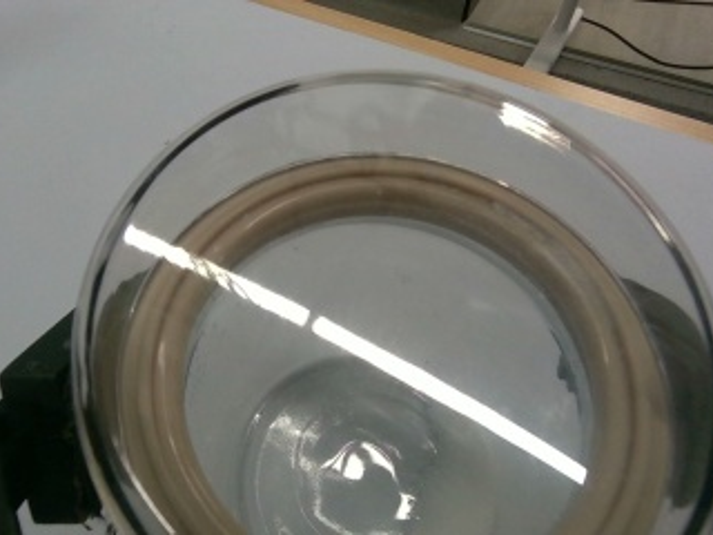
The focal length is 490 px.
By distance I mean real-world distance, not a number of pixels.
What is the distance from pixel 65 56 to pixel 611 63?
1.552m

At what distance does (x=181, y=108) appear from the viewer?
9.61 inches

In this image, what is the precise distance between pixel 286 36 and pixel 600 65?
1.435 meters

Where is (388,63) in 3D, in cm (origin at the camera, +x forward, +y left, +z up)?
(27.3, -1.8, 11.5)

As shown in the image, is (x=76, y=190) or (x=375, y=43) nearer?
(x=76, y=190)

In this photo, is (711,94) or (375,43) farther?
(711,94)

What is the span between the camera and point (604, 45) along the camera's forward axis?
148.9cm

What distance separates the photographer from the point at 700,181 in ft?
0.745

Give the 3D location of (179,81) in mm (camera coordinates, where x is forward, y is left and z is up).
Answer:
(257, 96, 101)

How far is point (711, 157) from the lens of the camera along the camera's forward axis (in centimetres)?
23.7

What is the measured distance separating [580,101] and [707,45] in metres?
1.651

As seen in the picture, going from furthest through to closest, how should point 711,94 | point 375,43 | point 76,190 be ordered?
point 711,94 → point 375,43 → point 76,190

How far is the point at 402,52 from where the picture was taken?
27.9cm

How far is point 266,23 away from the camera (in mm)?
293

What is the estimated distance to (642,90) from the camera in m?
1.374

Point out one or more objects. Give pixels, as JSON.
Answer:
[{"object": "round clear glass lid", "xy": [391, 277]}]

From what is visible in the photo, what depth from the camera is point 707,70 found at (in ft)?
4.716

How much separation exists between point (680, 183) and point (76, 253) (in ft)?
0.867
